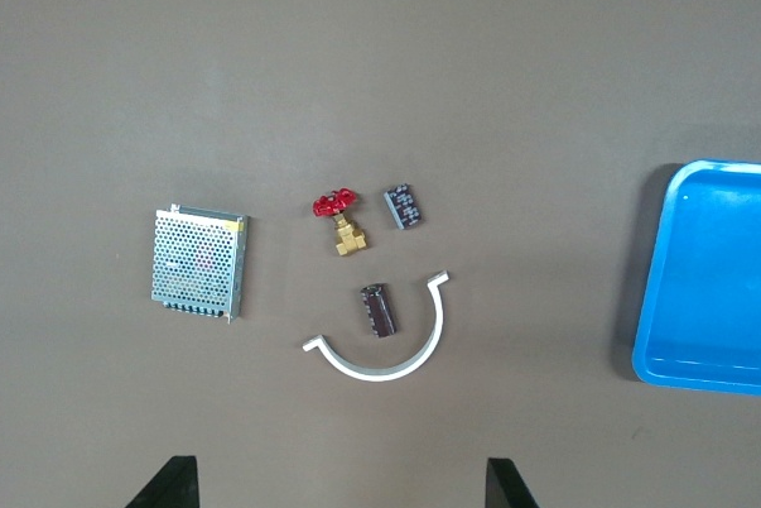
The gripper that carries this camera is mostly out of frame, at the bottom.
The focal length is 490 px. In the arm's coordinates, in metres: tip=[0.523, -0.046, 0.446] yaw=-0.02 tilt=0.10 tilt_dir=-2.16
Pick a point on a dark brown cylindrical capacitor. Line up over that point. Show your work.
Dark brown cylindrical capacitor: pixel (375, 297)
Where the gripper would land: (383, 289)
Offset right in the image ≈ -0.010 m
Offset up in the image ≈ -0.008 m
Image right, in the arm's axes = (cos(yaw), sin(yaw)) = (cos(-0.02), sin(-0.02)) = (1.000, -0.020)
Image up, in the arm's axes = (-sin(yaw), cos(yaw)) = (0.020, 1.000)
Move = offset right × image right + offset up × image up = -0.010 × (1.000, -0.020) + (-0.008) × (0.020, 1.000) = (-0.010, -0.008) m
Target = tip + move = (0.523, -0.046) + (-0.010, -0.008) = (0.513, -0.054) m
Distance to move = √((-0.010)² + (-0.008)²) = 0.013 m
Lined up before the move (within 0.02 m)? 0.013 < 0.02, so yes
